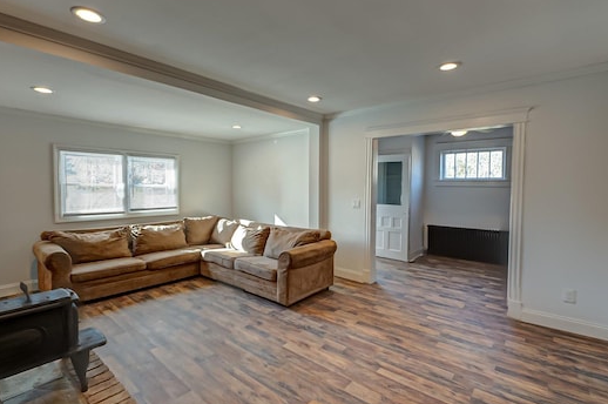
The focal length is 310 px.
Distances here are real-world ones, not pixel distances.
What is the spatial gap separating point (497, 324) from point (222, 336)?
274cm

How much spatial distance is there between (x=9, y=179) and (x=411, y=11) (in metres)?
4.95

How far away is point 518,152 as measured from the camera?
320 cm

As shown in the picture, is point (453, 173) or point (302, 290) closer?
point (302, 290)

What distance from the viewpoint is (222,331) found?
2.93m

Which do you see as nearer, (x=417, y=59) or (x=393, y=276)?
(x=417, y=59)

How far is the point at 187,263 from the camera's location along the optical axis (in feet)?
14.8

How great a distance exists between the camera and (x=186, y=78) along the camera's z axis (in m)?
2.90

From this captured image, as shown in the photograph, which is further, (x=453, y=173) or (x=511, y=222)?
(x=453, y=173)

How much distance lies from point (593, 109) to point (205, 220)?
5294mm

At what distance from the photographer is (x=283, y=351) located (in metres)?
2.60

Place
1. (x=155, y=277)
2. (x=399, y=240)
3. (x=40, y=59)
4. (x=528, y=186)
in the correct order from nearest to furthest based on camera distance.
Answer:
(x=40, y=59) → (x=528, y=186) → (x=155, y=277) → (x=399, y=240)

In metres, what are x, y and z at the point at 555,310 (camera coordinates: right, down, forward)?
(2.47, 1.07, 3.08)

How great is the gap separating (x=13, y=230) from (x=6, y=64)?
2.55 m

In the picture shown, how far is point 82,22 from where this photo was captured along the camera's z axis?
6.61ft

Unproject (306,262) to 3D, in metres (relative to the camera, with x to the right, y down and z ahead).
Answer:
(0.03, 0.73, 3.69)

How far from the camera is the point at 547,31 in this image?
2.16 metres

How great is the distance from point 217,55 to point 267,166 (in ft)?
11.4

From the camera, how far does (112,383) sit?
210 cm

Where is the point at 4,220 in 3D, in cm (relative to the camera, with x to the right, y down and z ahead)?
(-384, 23, 381)

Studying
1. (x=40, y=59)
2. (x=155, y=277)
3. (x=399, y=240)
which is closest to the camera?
(x=40, y=59)

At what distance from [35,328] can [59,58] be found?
187 centimetres

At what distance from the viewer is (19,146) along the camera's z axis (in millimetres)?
3898
